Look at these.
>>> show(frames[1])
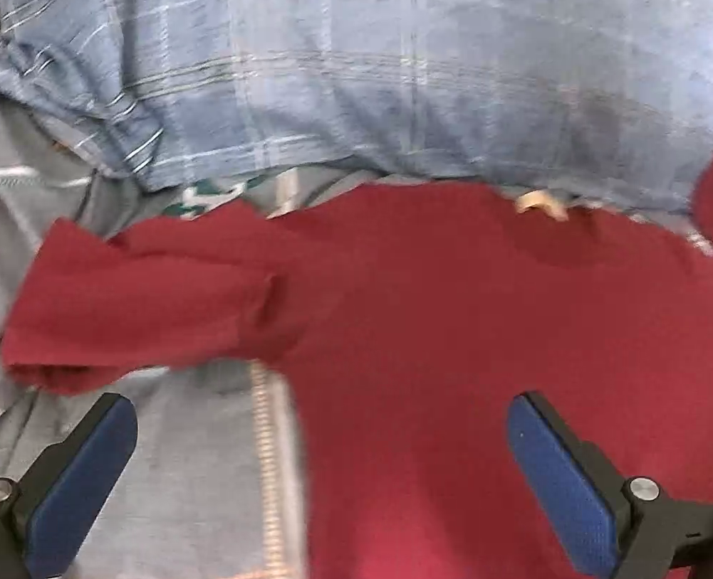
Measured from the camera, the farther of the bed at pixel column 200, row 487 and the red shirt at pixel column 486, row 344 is the red shirt.
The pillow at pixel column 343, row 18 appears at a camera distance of 32.6 centimetres.
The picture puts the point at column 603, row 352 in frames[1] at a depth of 24.5 centimetres.
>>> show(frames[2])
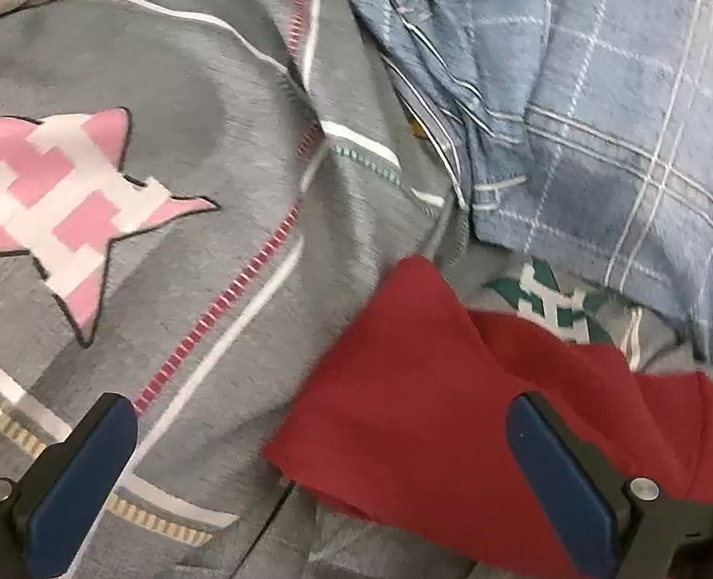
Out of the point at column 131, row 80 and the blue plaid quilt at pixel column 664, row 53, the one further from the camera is the blue plaid quilt at pixel column 664, row 53.
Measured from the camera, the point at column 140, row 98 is 15.6 centimetres away.
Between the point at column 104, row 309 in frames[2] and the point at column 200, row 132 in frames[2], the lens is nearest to the point at column 104, row 309 in frames[2].
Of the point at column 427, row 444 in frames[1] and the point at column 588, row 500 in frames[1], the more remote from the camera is the point at column 427, row 444 in frames[1].
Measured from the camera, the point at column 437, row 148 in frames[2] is 26.5 centimetres away.
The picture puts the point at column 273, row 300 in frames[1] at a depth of 25.2 centimetres.
